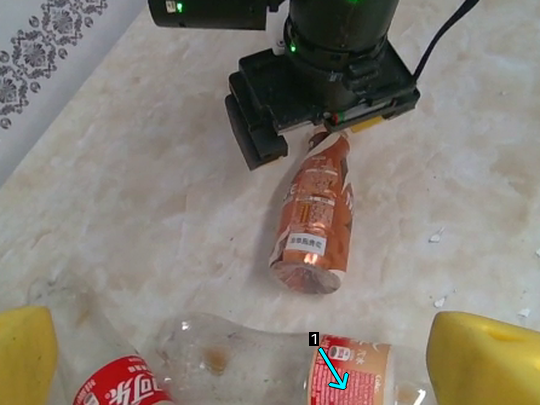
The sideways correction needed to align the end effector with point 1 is sixty-two millimetres to the right.
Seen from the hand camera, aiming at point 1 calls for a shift down.
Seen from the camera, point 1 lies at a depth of two hundred eighty-five millimetres.
